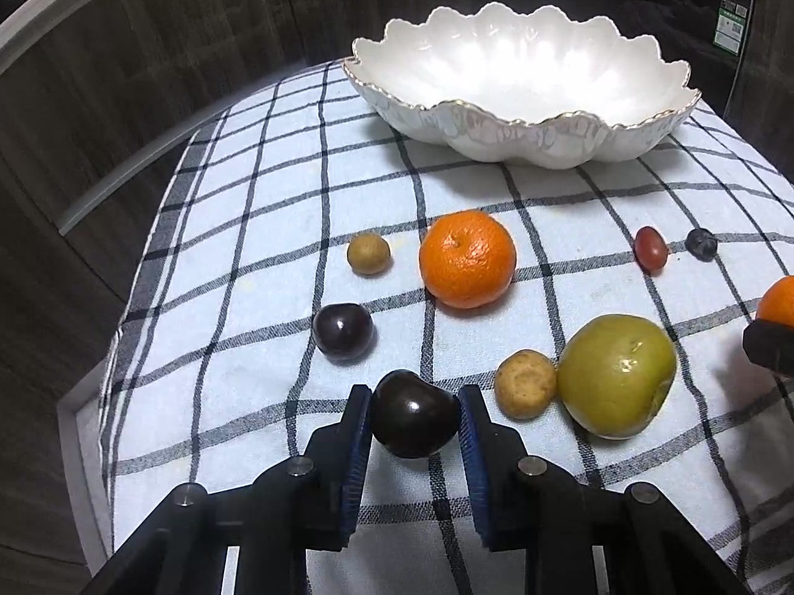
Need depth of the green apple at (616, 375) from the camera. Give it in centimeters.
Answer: 11.1 centimeters, roughly.
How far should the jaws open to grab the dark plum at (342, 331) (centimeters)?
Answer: Around 2.8 centimeters, I'd say.
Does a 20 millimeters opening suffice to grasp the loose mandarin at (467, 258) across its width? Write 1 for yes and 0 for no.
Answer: 0
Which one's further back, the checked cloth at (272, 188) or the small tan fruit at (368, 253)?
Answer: The checked cloth is further.
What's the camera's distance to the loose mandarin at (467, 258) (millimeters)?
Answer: I'd say 164 millimeters.
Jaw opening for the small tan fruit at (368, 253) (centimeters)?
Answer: The small tan fruit at (368, 253): about 2.4 centimeters.
